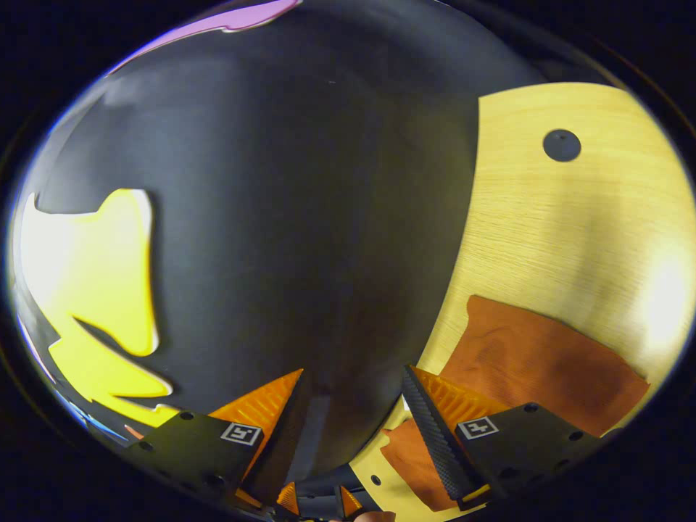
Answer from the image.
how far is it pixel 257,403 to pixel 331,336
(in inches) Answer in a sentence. The real-world distance between pixel 257,403 and pixel 331,336 is approximately 5.4 inches.
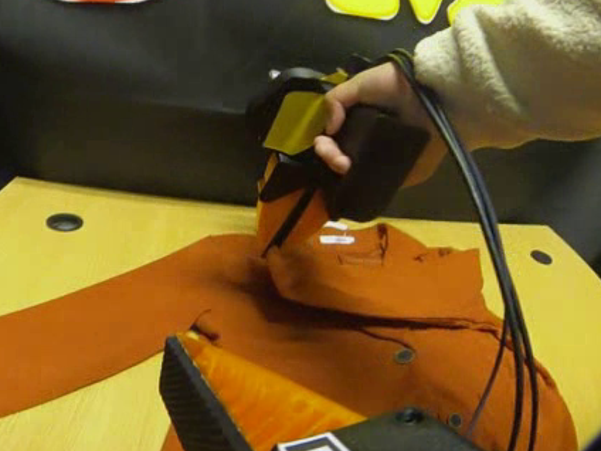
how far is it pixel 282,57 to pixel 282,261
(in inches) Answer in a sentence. The real-world distance between pixel 282,57 and pixel 282,261 is approximately 12.0 inches.
